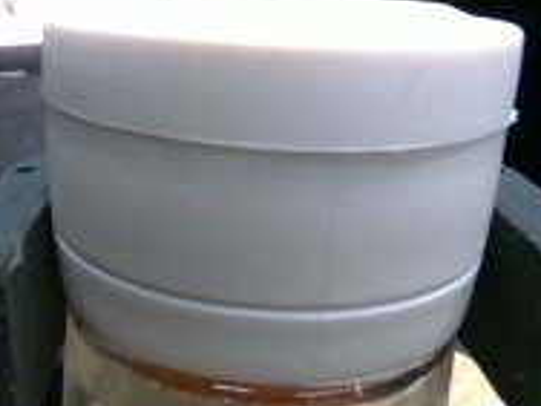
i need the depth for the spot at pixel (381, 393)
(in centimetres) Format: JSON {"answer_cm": 7.7}
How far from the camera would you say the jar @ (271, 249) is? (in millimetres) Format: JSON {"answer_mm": 65}
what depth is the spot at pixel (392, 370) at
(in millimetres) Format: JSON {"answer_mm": 76}
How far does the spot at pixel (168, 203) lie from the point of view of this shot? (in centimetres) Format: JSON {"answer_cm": 6.5}
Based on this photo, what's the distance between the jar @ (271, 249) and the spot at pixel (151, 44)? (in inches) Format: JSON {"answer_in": 0.9}
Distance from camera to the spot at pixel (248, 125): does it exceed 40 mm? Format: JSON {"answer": true}
